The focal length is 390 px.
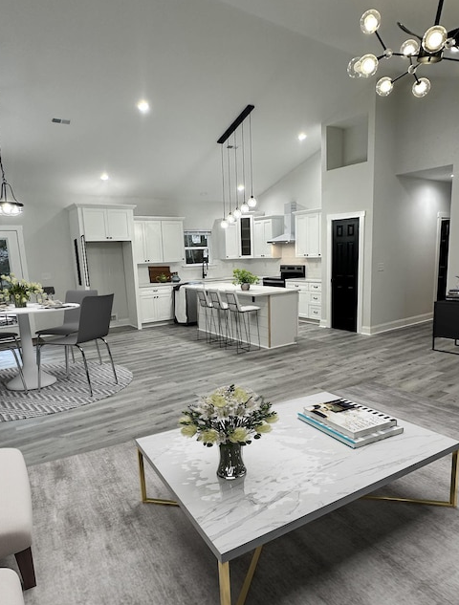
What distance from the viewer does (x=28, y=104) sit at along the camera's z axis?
16.5 ft

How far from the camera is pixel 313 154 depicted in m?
8.03

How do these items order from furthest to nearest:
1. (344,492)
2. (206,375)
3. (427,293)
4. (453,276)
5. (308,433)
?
(427,293)
(453,276)
(206,375)
(308,433)
(344,492)

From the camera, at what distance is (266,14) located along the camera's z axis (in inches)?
159

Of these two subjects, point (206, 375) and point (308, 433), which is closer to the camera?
point (308, 433)

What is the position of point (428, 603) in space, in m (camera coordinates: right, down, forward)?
(0.80, 1.21, 1.53)

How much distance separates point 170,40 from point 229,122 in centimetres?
200

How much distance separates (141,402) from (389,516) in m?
2.44

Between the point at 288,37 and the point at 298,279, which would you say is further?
the point at 298,279

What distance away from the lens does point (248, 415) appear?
5.45 feet

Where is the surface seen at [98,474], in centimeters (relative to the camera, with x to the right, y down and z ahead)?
(-87, 115, 259)

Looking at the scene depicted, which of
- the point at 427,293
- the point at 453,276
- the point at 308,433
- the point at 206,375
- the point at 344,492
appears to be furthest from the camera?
the point at 427,293

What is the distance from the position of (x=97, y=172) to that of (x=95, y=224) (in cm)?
89

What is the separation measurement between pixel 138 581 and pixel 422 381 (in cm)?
344

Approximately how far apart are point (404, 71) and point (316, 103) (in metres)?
1.32

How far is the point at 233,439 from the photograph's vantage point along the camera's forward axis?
1.58 meters

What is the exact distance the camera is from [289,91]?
19.1 feet

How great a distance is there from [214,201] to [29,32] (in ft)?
17.2

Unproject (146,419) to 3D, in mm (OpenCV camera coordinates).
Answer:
(-717, 1019, 3397)

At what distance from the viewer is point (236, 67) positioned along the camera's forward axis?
5.19 meters

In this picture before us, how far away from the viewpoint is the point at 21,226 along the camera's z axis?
22.7ft

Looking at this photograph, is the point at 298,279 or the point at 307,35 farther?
the point at 298,279

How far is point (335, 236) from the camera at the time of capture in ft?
22.7
